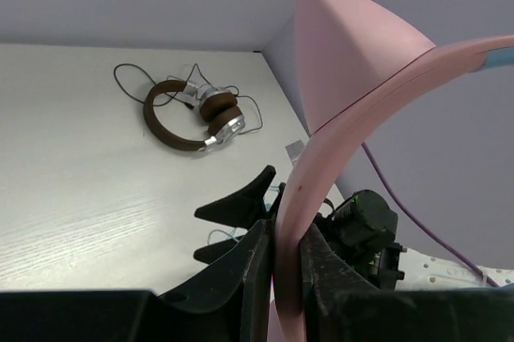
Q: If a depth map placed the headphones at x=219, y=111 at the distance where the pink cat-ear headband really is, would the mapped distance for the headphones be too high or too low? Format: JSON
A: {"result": "too low"}
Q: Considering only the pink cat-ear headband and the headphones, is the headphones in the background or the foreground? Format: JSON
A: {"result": "the background"}
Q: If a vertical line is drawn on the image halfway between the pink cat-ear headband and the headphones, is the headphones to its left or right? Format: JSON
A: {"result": "left"}
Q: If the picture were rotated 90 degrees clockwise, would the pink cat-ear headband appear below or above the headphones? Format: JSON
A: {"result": "below"}
